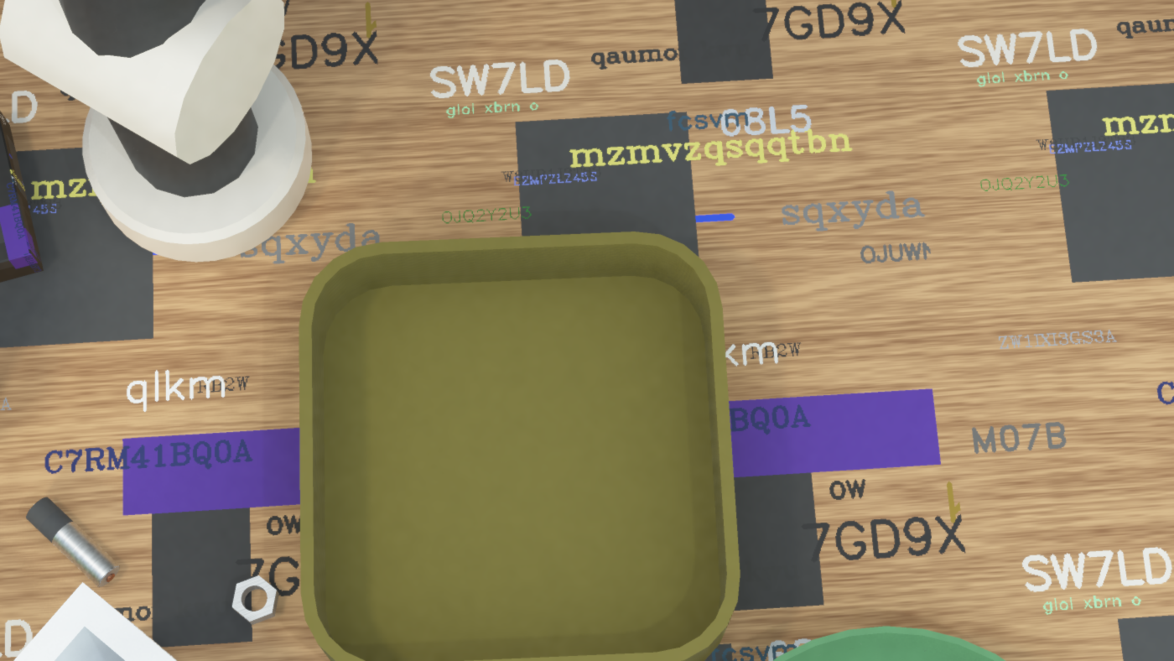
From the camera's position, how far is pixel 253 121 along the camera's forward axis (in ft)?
3.491

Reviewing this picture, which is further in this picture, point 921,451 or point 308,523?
point 921,451

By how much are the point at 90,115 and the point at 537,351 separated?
0.821 feet

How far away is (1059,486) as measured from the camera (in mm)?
1062

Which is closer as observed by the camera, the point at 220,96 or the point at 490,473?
the point at 220,96

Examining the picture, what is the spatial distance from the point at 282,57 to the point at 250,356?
0.161 metres

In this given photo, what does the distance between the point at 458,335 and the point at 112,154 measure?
0.629 feet

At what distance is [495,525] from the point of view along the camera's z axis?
1052 millimetres

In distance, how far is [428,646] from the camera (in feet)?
3.397

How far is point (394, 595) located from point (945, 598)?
0.264 meters

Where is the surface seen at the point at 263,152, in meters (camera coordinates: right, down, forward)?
(-0.159, -0.088, 1.074)

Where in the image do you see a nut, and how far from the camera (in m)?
[246, 590], 1.038 m

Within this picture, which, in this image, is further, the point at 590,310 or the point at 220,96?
the point at 590,310

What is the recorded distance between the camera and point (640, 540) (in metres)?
1.050

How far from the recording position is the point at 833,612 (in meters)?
1.044

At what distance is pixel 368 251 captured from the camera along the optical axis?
104.1 centimetres

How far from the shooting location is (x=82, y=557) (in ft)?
3.400

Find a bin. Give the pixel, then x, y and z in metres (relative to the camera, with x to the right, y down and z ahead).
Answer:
[516, 452], at (-0.034, 0.059, 1.063)

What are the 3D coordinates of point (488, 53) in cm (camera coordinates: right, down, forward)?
(-5.1, -14.3, 112.7)
